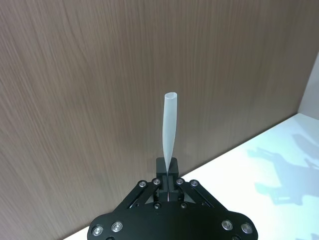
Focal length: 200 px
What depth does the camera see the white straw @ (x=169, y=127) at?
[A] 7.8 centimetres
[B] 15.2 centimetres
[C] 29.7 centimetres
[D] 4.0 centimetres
[B] 15.2 centimetres
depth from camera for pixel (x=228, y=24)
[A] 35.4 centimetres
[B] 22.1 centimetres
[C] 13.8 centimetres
[A] 35.4 centimetres
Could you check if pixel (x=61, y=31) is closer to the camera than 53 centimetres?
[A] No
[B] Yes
[B] Yes
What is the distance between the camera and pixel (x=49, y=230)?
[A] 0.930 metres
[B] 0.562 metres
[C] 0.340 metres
[C] 0.340 metres
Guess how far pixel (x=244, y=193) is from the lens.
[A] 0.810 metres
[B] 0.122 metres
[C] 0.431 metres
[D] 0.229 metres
[C] 0.431 metres
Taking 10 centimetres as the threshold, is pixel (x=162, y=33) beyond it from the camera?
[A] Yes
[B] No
[A] Yes
